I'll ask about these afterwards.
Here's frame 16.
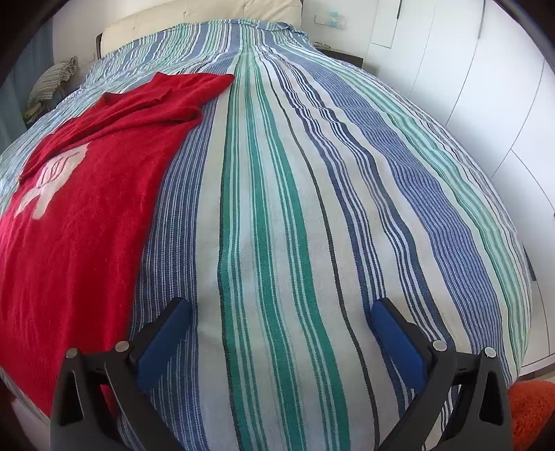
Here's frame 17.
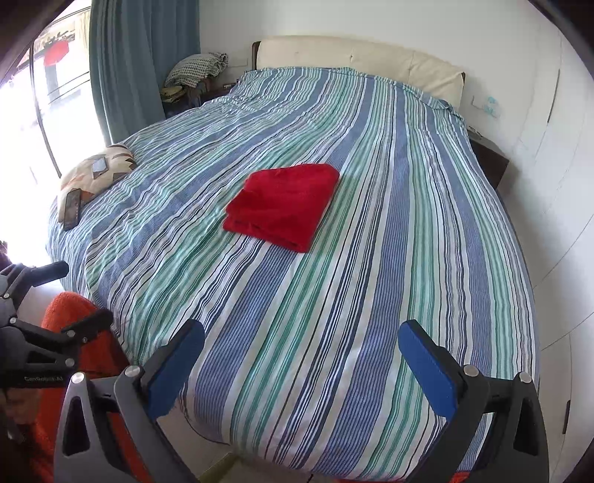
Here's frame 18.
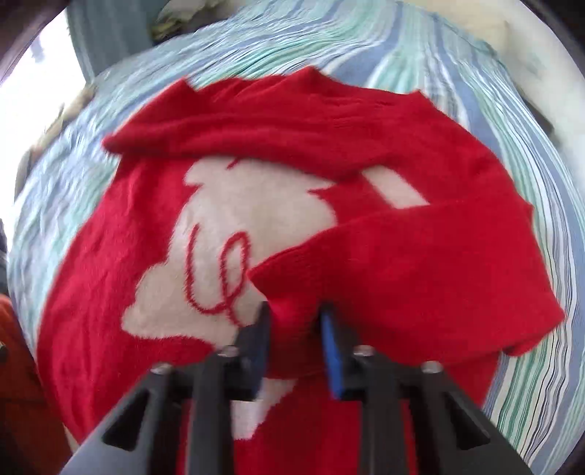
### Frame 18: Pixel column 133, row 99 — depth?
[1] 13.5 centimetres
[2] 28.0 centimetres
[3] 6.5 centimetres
2

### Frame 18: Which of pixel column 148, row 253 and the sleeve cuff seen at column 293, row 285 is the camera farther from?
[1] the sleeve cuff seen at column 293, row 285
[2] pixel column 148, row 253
2

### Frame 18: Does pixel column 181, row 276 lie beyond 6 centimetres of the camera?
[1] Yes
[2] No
1

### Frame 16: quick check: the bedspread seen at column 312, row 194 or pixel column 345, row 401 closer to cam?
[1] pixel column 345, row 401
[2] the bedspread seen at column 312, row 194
1

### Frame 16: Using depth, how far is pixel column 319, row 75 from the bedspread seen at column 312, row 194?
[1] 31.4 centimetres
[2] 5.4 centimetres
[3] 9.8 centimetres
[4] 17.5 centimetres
1

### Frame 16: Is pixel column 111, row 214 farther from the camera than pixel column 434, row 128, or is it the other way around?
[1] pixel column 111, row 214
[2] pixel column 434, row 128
2

